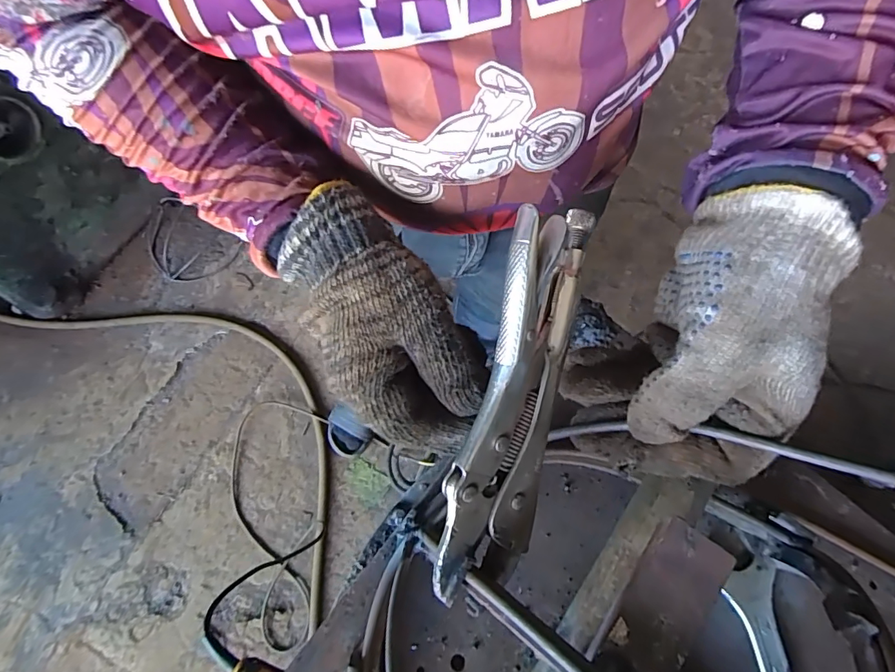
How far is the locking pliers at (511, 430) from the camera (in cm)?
20.7
